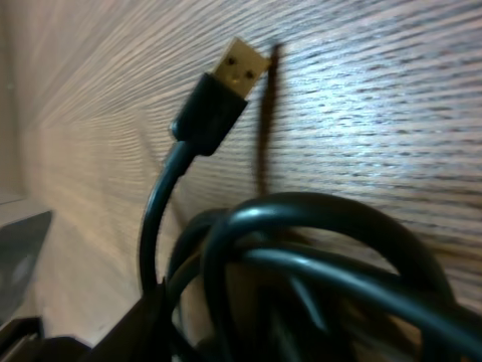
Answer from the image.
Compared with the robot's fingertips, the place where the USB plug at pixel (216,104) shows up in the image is higher.
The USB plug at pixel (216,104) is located 0.056 m from the end effector's fingertips.
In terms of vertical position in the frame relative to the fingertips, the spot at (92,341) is further down.
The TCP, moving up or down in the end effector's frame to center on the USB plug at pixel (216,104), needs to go 0.054 m up.
